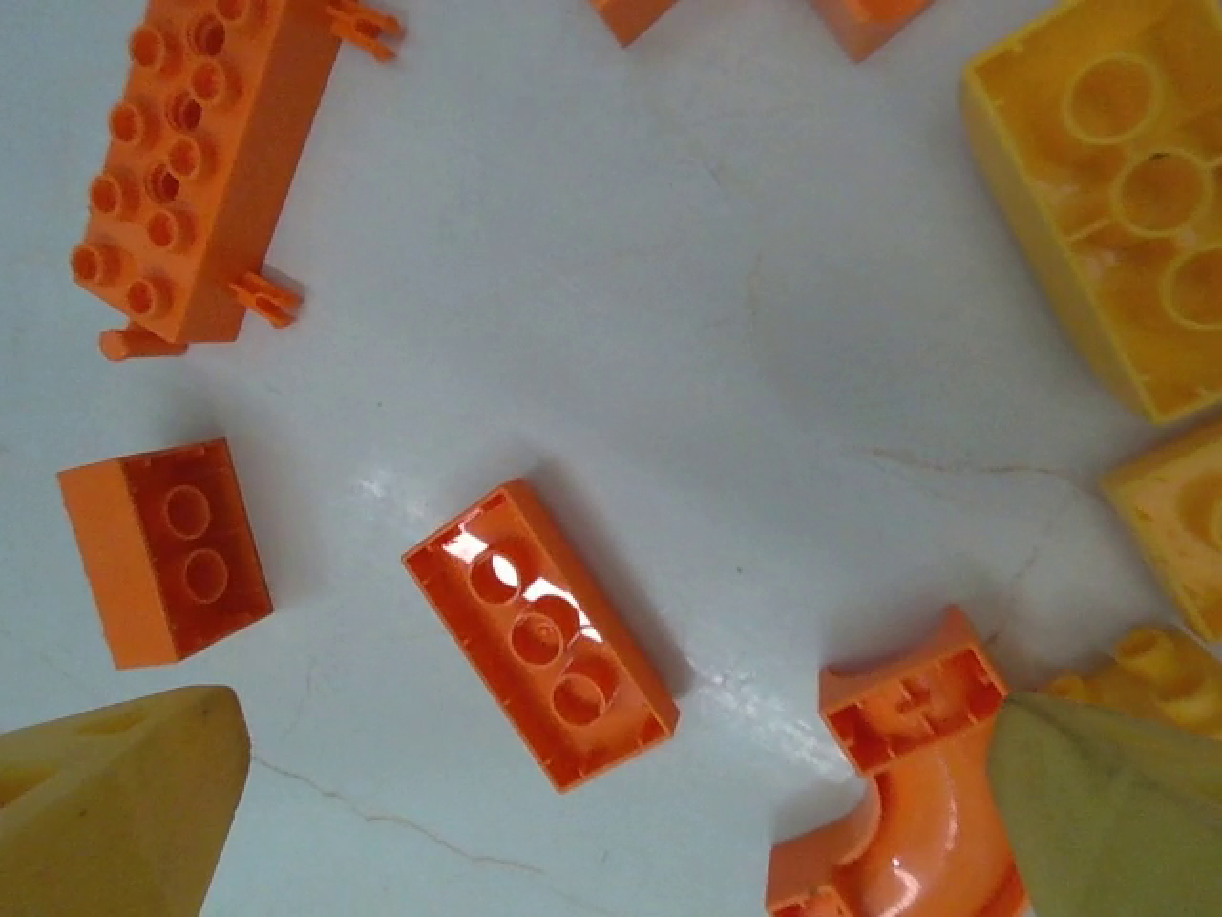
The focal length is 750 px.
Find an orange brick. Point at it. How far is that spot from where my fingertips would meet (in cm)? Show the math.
Where the fingertips would meet: pixel (618, 726), depth ≈ 9.4 cm
Orange brick: pixel (159, 516), depth ≈ 17.0 cm
Forward = object depth - fingertip depth = 17.0 - 9.4 = 7.6 cm
Right of the fingertips ≈ -10.4 cm
Down from the fingertips ≈ -2.0 cm
Total distance = √(forward² + right² + down²) = √(7.6² + (-10.4)² + (-2.0)²) = 13.0 cm
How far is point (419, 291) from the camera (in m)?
0.17
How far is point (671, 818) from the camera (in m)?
0.17
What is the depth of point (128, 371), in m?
0.20
